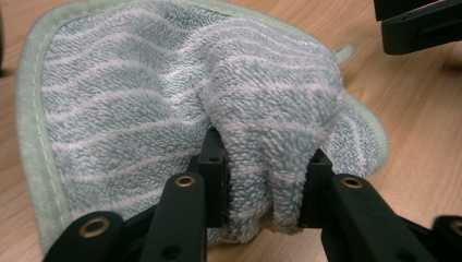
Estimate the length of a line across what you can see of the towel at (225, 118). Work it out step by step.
Real size ~ 18.5 cm
Edges: (18, 128), (369, 112)
Size in the image = sqrt((369 - 18)**2 + (128 - 112)**2) = 351 px
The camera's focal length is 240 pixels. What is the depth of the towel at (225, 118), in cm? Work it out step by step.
Depth = focal length * real size / size in the image = 240 * 18.5 / 351 = 12.6 cm
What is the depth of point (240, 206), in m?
0.082
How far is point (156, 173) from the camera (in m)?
0.102
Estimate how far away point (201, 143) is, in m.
0.107
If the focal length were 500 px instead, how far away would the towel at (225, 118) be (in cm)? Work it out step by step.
Depth = focal length * real size / size in the image = 500 * 18.5 / 351 = 26.4 cm
